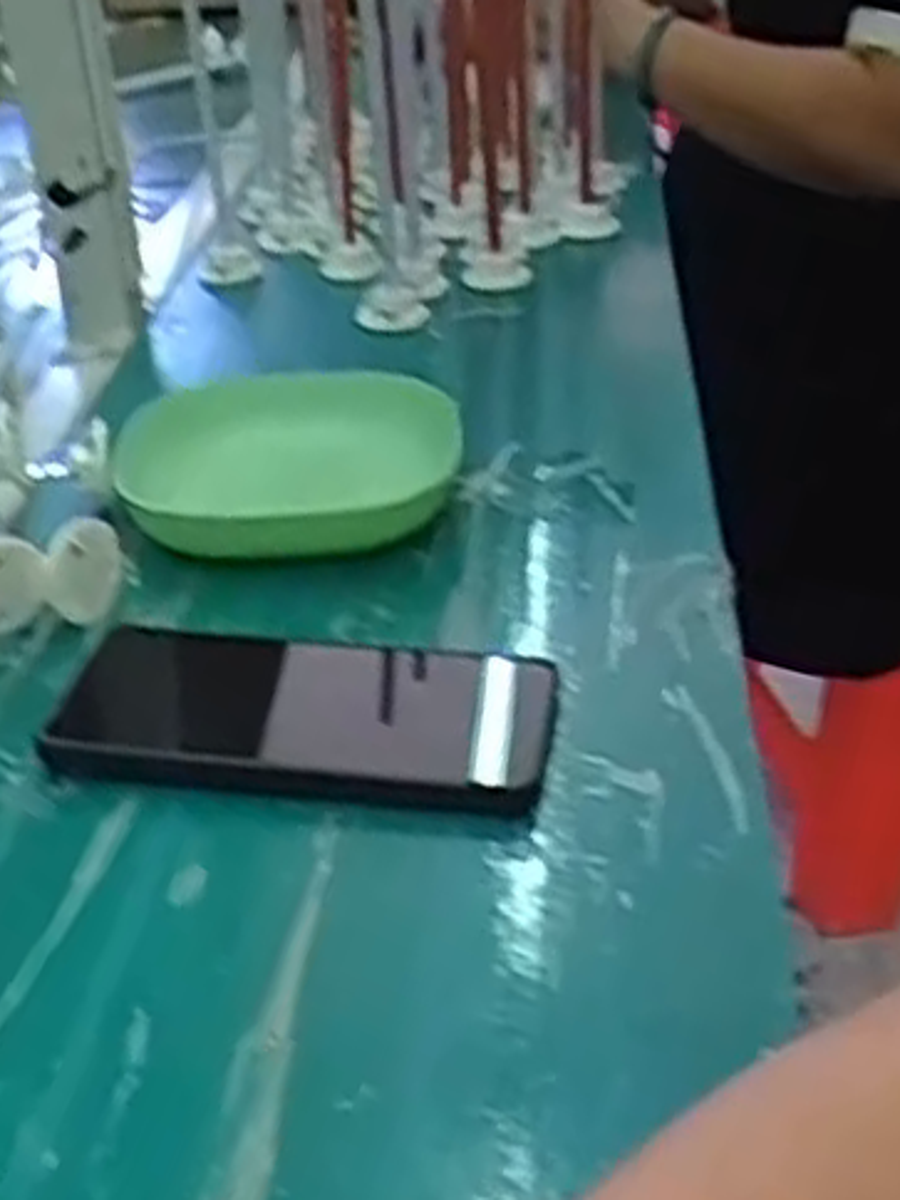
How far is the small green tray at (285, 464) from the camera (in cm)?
64.8
